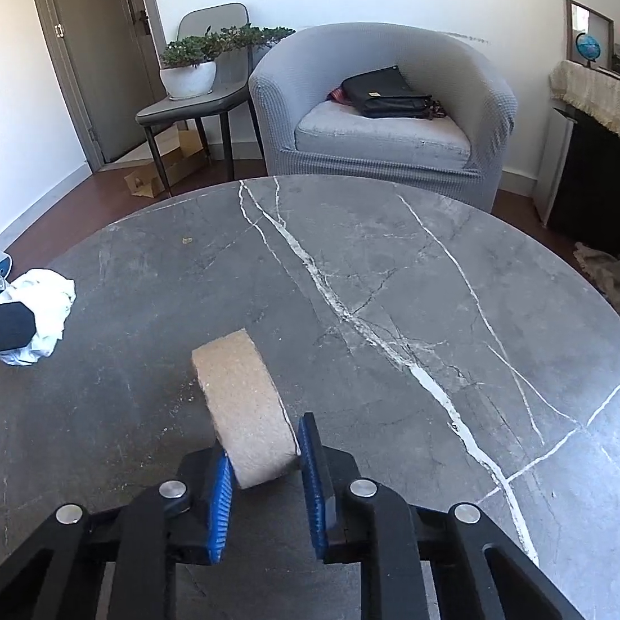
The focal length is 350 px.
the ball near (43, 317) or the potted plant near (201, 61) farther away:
The potted plant
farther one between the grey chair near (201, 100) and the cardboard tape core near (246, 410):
The grey chair
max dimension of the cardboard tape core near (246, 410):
0.05 metres
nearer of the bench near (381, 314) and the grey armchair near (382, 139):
The bench
